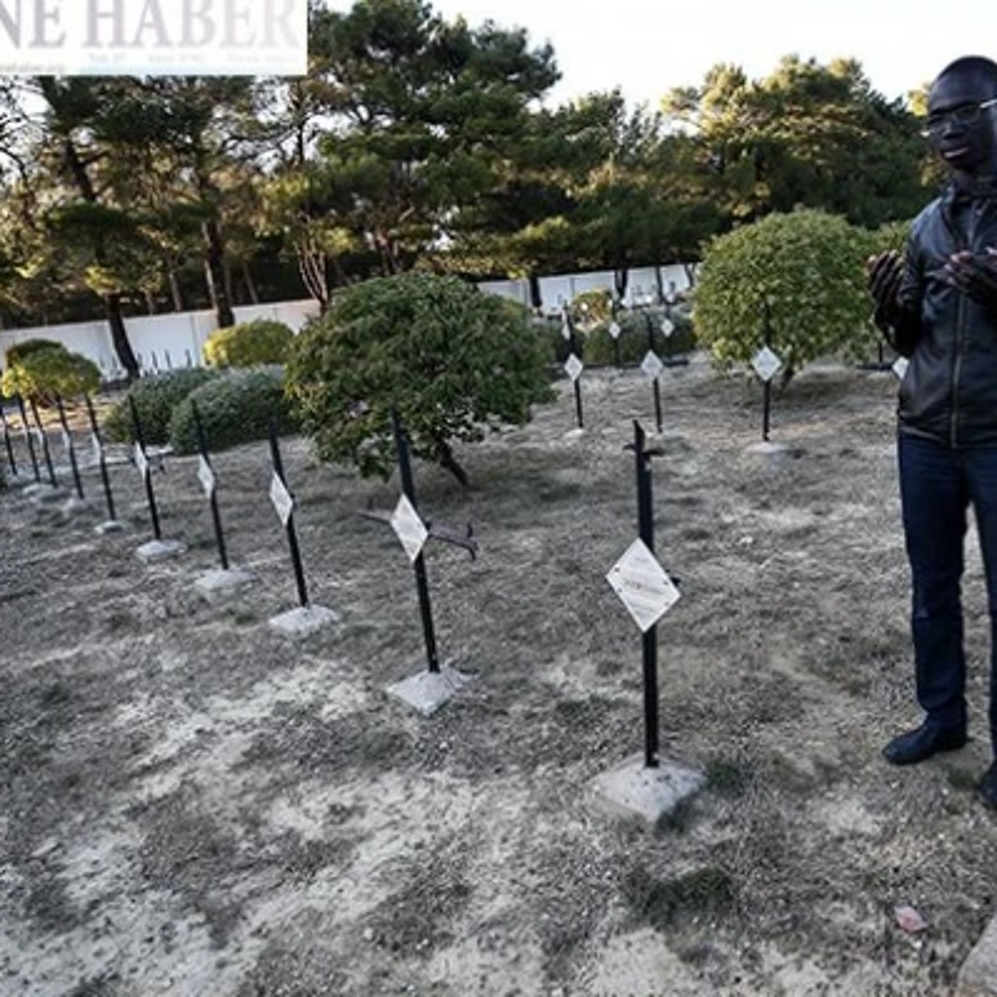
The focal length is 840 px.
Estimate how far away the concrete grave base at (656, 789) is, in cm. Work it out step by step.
Endpoints: (593, 789), (704, 779)
True size: about 39.7 cm
Size in the image = sqrt((704 - 593)^2 + (789 - 779)^2) = 111 px
Distance from the camera = focal length * true size / size in the image = 840 * 39.7 / 111 = 300.4 cm
